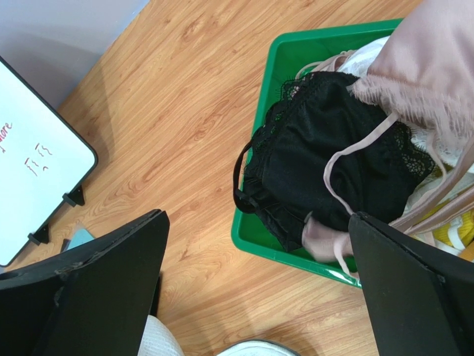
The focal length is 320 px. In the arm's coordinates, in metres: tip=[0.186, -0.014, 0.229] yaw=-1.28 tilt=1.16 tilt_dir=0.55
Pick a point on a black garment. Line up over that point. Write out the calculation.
Black garment: pixel (318, 120)
Spot straight below the gripper: (339, 225)
Offset right in the image ≈ -0.006 m
Offset up in the image ≈ 0.083 m
Image right, in the arm's axes = (cos(yaw), sin(yaw)) = (cos(-1.28), sin(-1.28)) = (0.287, -0.958)
Image up, in the arm's axes = (-sin(yaw), cos(yaw)) = (0.958, 0.287)
Move = offset right · image right + offset up · image up = -0.006 · (0.287, -0.958) + 0.083 · (0.958, 0.287) = (0.078, 0.030) m
Goal = tip + move = (0.186, -0.014) + (0.078, 0.030) = (0.264, 0.016) m
Distance to move = √(0.078² + 0.030²) = 0.084 m
Already lined up (within 0.02 m)? 0.084 ≥ 0.02, so no
